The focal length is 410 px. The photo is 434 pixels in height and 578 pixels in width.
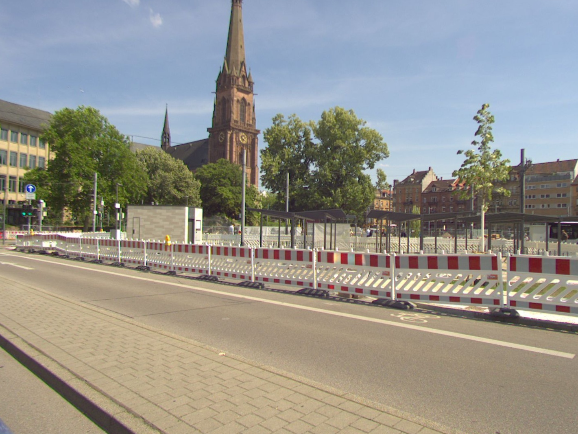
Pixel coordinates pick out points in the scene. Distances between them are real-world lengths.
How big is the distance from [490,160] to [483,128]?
4.48 ft

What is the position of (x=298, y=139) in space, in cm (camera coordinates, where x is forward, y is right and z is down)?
(6997, 172, -1296)

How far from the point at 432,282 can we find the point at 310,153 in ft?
161

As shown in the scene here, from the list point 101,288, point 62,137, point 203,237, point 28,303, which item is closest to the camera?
point 28,303

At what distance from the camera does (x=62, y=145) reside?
63.7m

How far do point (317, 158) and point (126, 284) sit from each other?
170ft

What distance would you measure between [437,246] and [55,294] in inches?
929

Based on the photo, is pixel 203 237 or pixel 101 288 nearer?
pixel 101 288

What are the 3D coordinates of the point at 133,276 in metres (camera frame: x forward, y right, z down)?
(13.70, -5.11, 1.91)

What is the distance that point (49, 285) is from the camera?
35.2ft

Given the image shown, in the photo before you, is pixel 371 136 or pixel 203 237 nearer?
pixel 203 237

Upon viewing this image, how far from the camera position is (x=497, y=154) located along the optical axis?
42.3 ft

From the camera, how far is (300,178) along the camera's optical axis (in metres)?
64.5

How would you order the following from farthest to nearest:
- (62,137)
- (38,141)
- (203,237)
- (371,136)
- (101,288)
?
1. (38,141)
2. (62,137)
3. (371,136)
4. (203,237)
5. (101,288)

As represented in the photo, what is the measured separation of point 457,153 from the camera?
1352 cm

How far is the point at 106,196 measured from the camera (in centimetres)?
6691

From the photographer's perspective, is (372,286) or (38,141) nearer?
(372,286)

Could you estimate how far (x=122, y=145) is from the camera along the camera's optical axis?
7103 cm

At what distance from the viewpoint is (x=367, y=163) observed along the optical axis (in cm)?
6394

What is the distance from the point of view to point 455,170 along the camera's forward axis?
13.7 m

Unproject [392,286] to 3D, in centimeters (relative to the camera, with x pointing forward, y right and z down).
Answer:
(1088, 282, 184)

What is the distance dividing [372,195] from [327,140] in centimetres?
1249

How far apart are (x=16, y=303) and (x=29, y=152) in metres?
84.7
